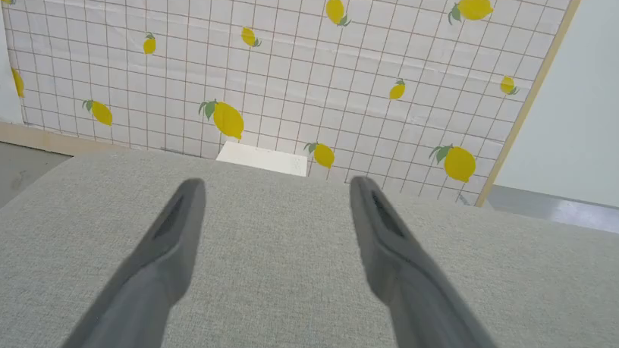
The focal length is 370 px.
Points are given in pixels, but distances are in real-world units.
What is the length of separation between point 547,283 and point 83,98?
1.035 meters

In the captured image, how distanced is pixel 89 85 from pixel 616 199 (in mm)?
1589

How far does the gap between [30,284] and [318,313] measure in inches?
8.21

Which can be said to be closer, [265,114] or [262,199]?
[262,199]

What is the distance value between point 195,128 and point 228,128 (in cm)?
9.1

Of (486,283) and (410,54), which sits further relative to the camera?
(410,54)

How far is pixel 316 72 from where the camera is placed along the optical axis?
883 millimetres

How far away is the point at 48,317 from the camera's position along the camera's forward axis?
0.224m

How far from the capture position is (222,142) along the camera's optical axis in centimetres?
97.9

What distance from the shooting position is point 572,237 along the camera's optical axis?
45.7 cm

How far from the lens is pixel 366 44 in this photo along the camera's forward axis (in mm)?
853

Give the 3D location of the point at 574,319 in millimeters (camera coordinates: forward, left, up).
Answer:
(327, -215, -119)

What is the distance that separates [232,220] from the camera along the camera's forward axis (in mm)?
353

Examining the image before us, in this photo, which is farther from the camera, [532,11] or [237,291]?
[532,11]

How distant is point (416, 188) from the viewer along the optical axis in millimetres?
1031

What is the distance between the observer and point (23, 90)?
91.1 cm

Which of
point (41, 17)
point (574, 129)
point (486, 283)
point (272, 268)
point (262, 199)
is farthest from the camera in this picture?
point (574, 129)

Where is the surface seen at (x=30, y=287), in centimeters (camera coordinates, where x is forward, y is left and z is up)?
(24.0, 19.6, -8.1)

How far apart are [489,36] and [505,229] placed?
566 mm

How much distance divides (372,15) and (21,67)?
0.897 meters

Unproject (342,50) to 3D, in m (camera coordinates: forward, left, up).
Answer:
(0.859, -0.074, 0.284)

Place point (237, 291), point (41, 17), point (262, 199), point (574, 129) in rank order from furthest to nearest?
point (574, 129), point (41, 17), point (262, 199), point (237, 291)

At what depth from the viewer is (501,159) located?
3.223 ft
